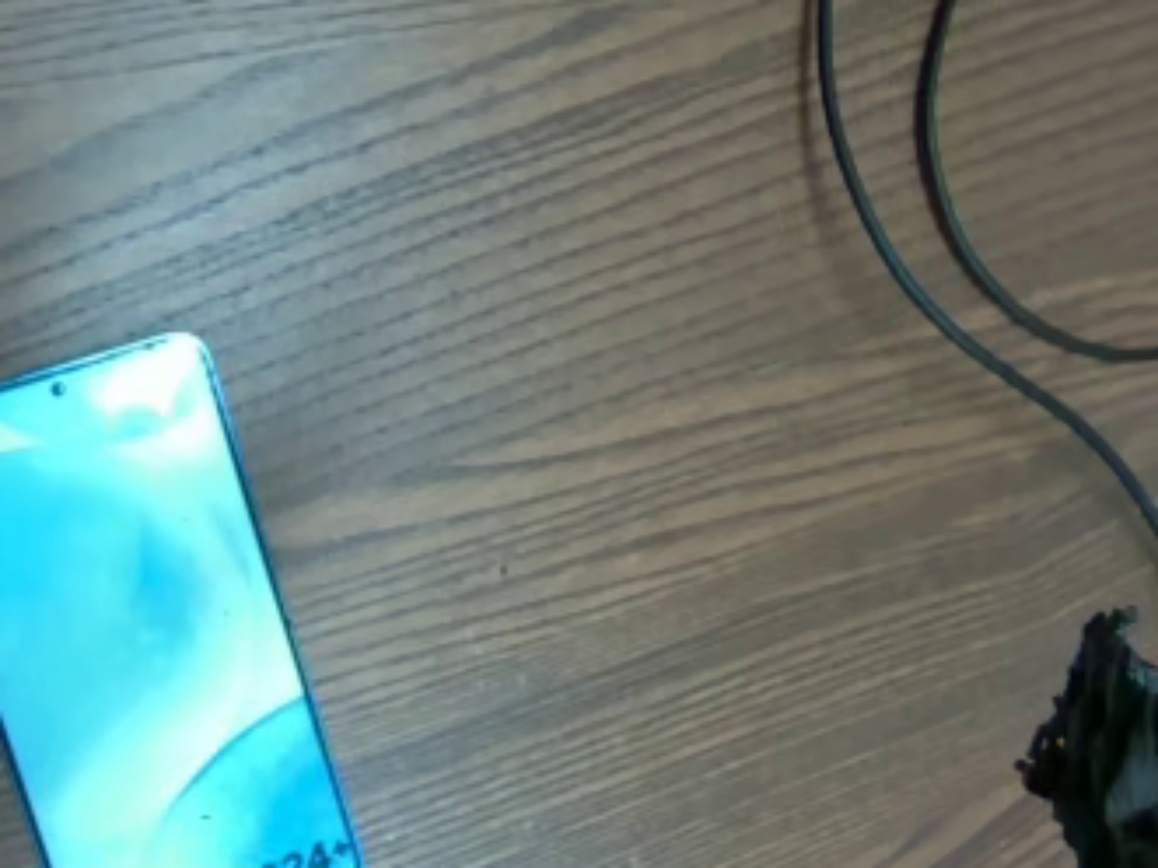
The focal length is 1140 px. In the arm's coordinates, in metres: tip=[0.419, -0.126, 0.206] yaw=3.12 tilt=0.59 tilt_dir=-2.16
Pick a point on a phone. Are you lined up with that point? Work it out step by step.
Phone: pixel (78, 474)
Spot straight below the gripper: (164, 478)
Gap right in the image ≈ -0.021 m
Gap up in the image ≈ 0.002 m
Image right, in the arm's axes = (cos(yaw), sin(yaw)) = (cos(3.12), sin(3.12)) = (-1.000, 0.022)
Image up, in the arm's axes = (-sin(yaw), cos(yaw)) = (-0.022, -1.000)
Move = gap right × image right + gap up × image up = -0.021 × (-1.000, 0.022) + 0.002 × (-0.022, -1.000) = (0.021, -0.002) m
New position = tip + move = (0.419, -0.126) + (0.021, -0.002) = (0.440, -0.128) m
Distance to move = √(0.021² + (-0.002)²) = 0.021 m
Lined up (within 0.02 m)? 0.021 ≥ 0.02, so no
